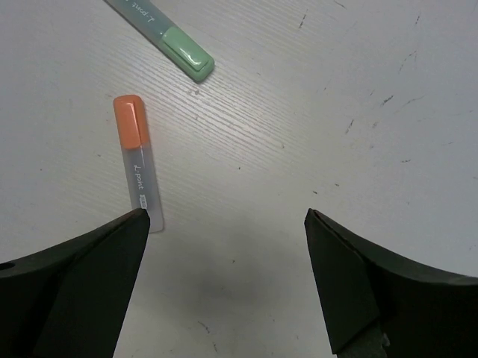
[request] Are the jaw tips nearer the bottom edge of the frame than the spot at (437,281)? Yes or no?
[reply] No.
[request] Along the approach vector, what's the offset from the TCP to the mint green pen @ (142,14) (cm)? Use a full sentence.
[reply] In the gripper's forward direction, the gap from the tips to the mint green pen @ (142,14) measures 17.8 cm.
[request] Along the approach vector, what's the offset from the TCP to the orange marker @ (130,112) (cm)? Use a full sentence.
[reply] In the gripper's forward direction, the gap from the tips to the orange marker @ (130,112) measures 11.6 cm.
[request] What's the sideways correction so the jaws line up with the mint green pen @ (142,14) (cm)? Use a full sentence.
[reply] Relative to the jaws, the side-to-side position of the mint green pen @ (142,14) is 7.5 cm to the left.
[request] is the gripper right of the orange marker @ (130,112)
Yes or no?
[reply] yes
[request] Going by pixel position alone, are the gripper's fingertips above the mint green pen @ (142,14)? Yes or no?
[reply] No.
